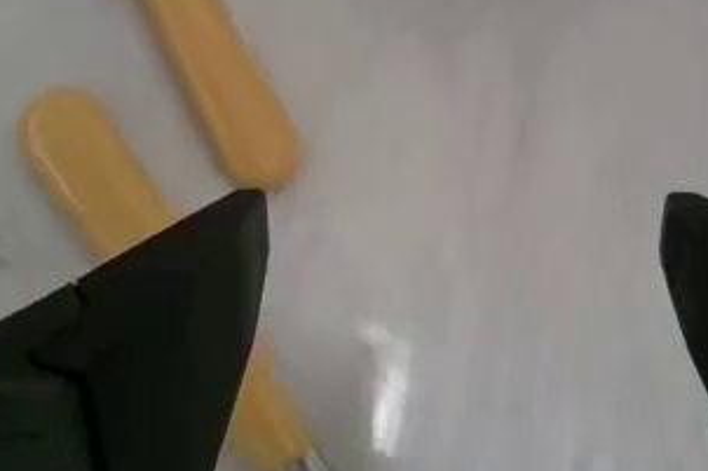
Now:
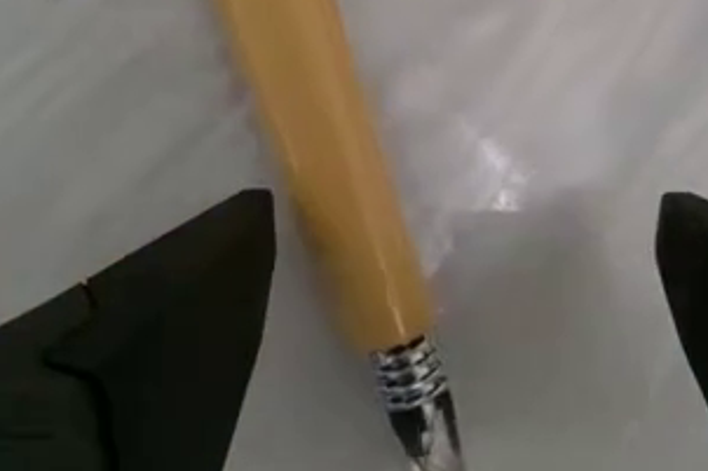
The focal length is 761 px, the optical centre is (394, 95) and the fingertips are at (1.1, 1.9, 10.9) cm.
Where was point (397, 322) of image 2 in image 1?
[288, 448]
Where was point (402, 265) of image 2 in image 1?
[284, 411]
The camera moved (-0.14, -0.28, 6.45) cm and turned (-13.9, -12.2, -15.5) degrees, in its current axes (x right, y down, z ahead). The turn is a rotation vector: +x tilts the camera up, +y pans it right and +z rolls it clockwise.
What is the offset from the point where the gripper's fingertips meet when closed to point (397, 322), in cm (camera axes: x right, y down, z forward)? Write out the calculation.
Match in image 1: (288, 448)
Lens distortion: small
Corrected for the turn = (288, 448) rotated by (13.9, 12.2, 15.5) degrees = (393, 225)
Parallax in y = 225 - 322 = -97 px
Pixels from centre = 225 - 95 = 130 px
Depth = (focal length * move down - pixels from centre * move ahead) / parallax = (761 * (-0.28) - 130 * 6.45) / (-97) = (-213.08 - 838.5) / (-97) = -1051.58 / (-97) = 10.8 cm
Right of the camera = (x - centre x) * depth / focal length = (397 - 394) * 10.8 / 761 = 0.0 cm
Down from the camera = (y - centre y) * depth / focal length = (322 - 95) * 10.8 / 761 = 3.2 cm
From the fingertips = (right, down, depth) - fingertips = (0.0, 3.2, 10.8) - (1.1, 1.9, 10.9) = (-1.1, 1.3, -0.1) cm
Would the fingertips close on that exact spot? maybe
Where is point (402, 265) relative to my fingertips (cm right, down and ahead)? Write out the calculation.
Match in image 1: (284, 411)
Lens distortion: small
Corrected for the turn = (284, 411) rotated by (13.9, 12.2, 15.5) degrees = (397, 193)
Parallax in y = 193 - 265 = -72 px
Pixels from centre = 193 - 95 = 98 px
Depth = (focal length * move down - pixels from centre * move ahead) / parallax = (761 * (-0.28) - 98 * 6.45) / (-72) = (-213.08 - 632.1) / (-72) = -845.18 / (-72) = 11.7 cm
Right of the camera = (x - centre x) * depth / focal length = (402 - 394) * 11.7 / 761 = 0.1 cm
Down from the camera = (y - centre y) * depth / focal length = (265 - 95) * 11.7 / 761 = 2.6 cm
From the fingertips = (right, down, depth) - fingertips = (0.1, 2.6, 11.7) - (1.1, 1.9, 10.9) = (-1.0, 0.7, 0.8) cm
Would the fingertips close on that exact spot? maybe
